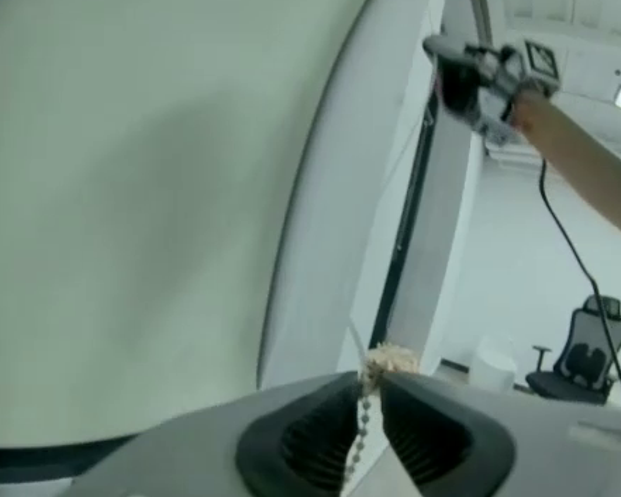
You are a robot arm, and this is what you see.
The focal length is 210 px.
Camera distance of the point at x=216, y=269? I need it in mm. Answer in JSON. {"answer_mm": 315}
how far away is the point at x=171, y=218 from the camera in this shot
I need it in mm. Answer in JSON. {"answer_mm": 259}
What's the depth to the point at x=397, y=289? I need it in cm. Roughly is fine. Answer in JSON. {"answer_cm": 100}
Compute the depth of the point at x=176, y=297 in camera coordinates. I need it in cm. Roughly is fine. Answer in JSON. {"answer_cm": 28}
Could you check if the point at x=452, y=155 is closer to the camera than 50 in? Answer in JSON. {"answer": true}
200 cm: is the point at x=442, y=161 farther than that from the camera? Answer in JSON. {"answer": false}
